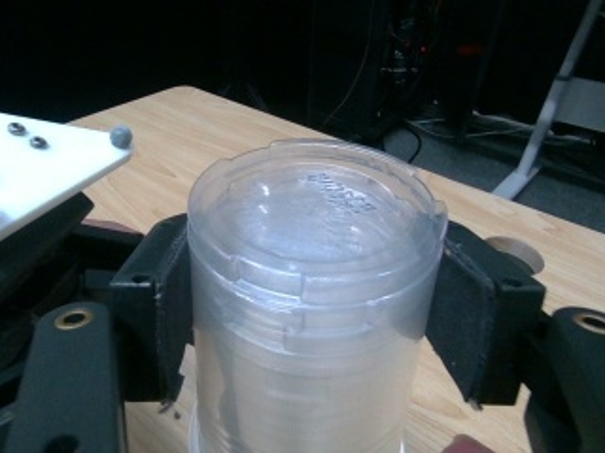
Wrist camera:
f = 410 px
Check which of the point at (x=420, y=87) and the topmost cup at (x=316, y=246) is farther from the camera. point at (x=420, y=87)
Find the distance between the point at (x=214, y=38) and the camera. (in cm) 139.5
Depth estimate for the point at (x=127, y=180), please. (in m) 0.432
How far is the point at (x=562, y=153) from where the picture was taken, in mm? 1800
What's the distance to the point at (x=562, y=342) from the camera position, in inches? 2.6
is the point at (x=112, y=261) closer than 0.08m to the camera no
